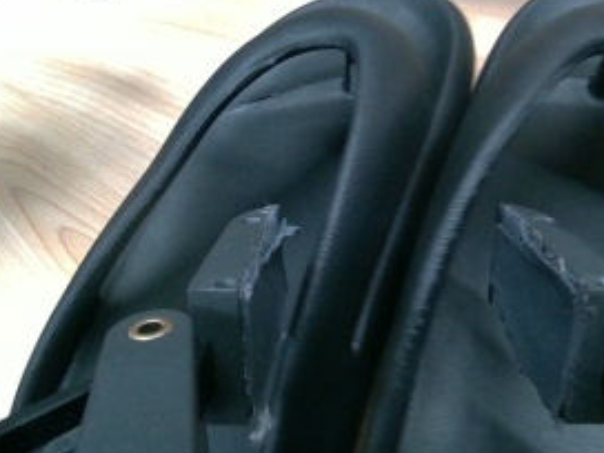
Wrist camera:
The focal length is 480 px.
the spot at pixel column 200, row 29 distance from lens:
0.28 m
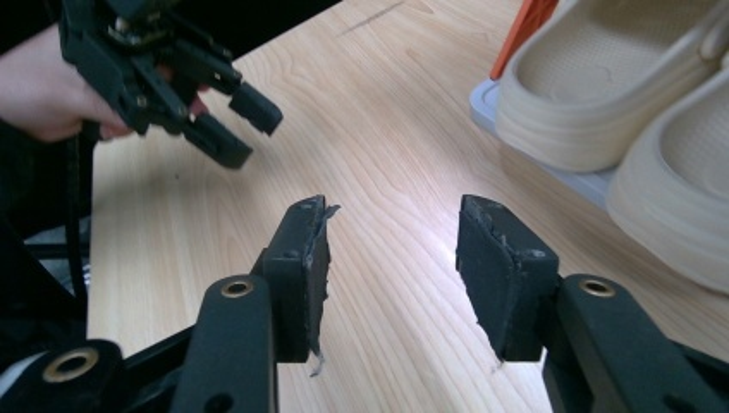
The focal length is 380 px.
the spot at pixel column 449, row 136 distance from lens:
0.29 m
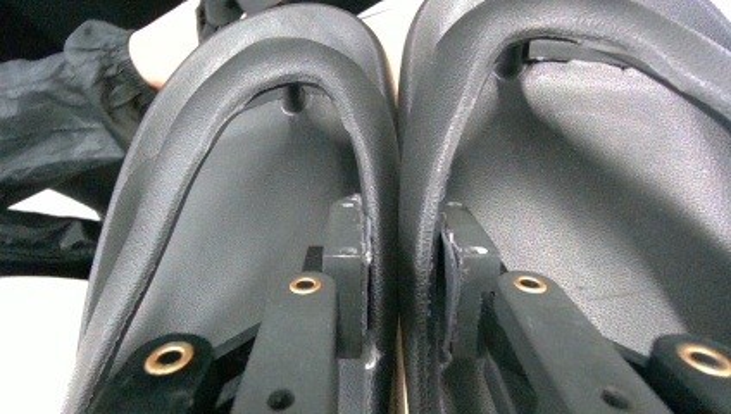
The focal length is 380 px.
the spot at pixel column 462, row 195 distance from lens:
0.12 m
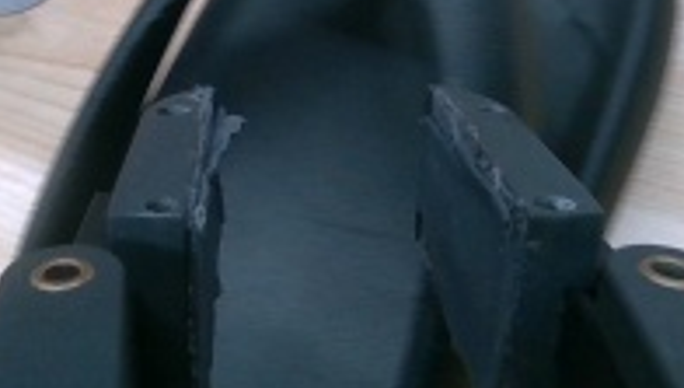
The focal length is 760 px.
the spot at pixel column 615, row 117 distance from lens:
0.18 m
